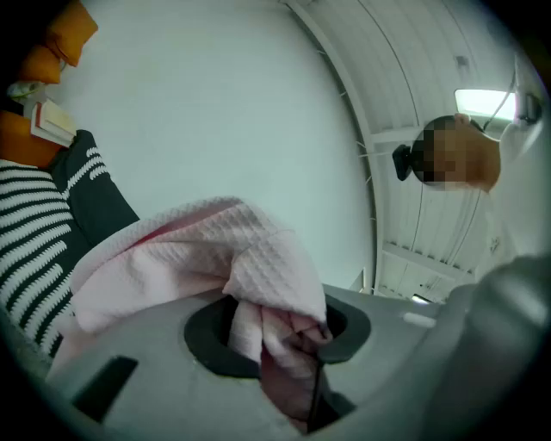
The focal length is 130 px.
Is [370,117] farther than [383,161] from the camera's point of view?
No

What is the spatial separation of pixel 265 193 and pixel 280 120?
0.561m

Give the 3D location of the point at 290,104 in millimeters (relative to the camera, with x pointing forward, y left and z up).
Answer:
(832, -117, 897)

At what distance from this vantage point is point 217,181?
715 millimetres

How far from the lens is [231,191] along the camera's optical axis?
76.8cm

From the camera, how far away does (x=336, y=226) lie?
4.444ft

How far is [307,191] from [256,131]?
611 millimetres

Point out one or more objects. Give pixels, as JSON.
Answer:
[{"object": "cloth", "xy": [215, 250]}]

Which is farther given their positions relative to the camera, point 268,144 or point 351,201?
point 351,201

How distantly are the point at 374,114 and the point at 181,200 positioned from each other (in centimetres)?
199.5

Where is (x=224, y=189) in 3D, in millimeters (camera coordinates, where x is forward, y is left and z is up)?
(744, 310, 176)

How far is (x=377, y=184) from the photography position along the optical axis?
1.403 meters

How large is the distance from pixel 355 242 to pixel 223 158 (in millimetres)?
1858

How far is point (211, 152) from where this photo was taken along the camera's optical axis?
2.164 feet

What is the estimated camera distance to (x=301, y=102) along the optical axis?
87.5 centimetres

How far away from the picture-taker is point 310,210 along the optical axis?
1.118 meters

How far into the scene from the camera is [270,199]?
912mm

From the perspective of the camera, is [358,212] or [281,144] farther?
[358,212]
